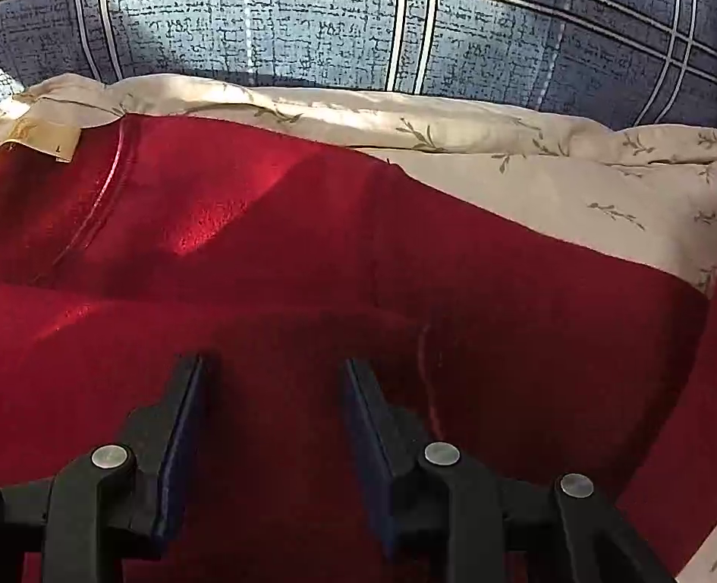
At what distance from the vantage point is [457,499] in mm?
72

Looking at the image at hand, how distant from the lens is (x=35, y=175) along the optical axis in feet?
0.501

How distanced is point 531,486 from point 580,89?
0.217 meters

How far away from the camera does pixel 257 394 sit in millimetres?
112

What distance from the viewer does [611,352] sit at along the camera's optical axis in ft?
0.435

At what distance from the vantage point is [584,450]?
0.118 meters

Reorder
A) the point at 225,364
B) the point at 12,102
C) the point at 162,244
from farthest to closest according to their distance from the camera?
the point at 12,102
the point at 162,244
the point at 225,364

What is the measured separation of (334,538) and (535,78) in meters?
0.227

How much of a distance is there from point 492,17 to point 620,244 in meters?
0.120

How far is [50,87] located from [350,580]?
249 millimetres

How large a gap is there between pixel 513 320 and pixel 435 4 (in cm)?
14.9

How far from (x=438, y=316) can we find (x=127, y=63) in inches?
7.58

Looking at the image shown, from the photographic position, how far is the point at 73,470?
2.60 inches

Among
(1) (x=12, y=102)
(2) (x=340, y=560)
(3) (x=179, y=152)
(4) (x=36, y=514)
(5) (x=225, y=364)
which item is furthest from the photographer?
(1) (x=12, y=102)

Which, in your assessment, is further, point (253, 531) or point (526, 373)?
point (526, 373)

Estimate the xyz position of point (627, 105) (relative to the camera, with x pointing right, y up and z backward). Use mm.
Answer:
(161, 98, -220)

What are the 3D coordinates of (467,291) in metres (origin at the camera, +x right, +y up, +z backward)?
(0.034, -0.001, -0.141)

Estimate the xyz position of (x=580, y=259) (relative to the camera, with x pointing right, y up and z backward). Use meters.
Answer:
(0.081, 0.009, -0.154)

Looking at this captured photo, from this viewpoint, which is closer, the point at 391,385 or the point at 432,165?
the point at 391,385

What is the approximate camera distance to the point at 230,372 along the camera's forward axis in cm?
11.4

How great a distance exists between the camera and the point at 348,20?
0.627 ft

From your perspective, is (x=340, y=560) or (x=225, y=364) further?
(x=225, y=364)

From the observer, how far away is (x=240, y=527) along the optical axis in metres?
0.095
